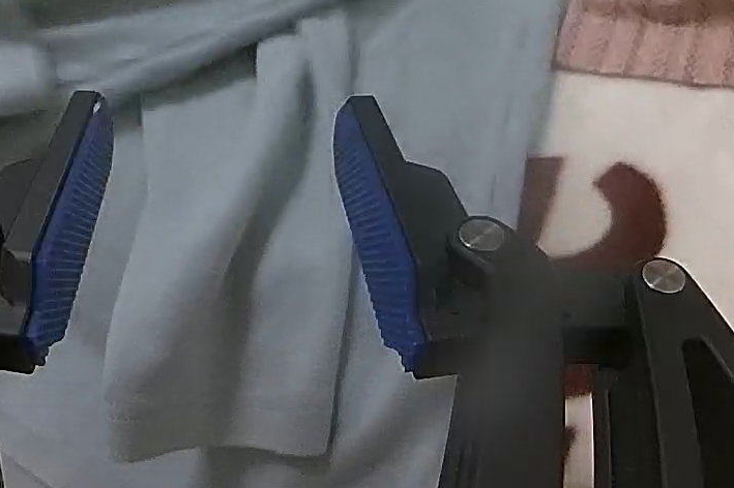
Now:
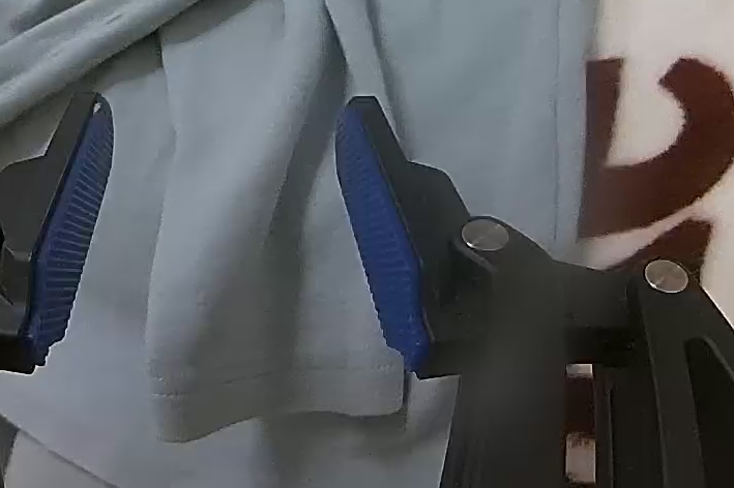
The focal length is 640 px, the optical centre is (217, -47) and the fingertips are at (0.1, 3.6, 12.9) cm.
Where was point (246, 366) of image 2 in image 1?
[194, 399]
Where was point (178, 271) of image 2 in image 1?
[139, 309]
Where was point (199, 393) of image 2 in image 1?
[150, 419]
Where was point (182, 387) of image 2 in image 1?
[136, 413]
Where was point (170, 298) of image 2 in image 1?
[129, 332]
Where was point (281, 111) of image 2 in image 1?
[245, 173]
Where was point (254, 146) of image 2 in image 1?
[218, 202]
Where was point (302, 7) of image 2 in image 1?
[274, 86]
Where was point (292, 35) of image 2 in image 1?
[261, 110]
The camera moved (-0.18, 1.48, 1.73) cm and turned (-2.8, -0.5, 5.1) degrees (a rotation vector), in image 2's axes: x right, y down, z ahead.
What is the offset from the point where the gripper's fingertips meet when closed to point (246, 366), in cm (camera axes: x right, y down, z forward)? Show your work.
In image 1: (194, 399)
Lens distortion: too large to triangulate
Depth ≈ 13.4 cm
Right of the camera ≈ 0.7 cm
Down from the camera ≈ 10.2 cm
From the fingertips = (right, down, depth) - fingertips = (0.7, 10.2, 13.4) - (0.1, 3.6, 12.9) = (0.6, 6.6, 0.5) cm
Between the fingers? no
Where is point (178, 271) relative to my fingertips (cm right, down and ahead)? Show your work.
In image 1: (139, 309)
Lens distortion: too large to triangulate
Depth ≈ 14.6 cm
Right of the camera ≈ -1.0 cm
Down from the camera ≈ 8.0 cm
From the fingertips = (right, down, depth) - fingertips = (-1.0, 8.0, 14.6) - (0.1, 3.6, 12.9) = (-1.1, 4.4, 1.7) cm
Between the fingers? no
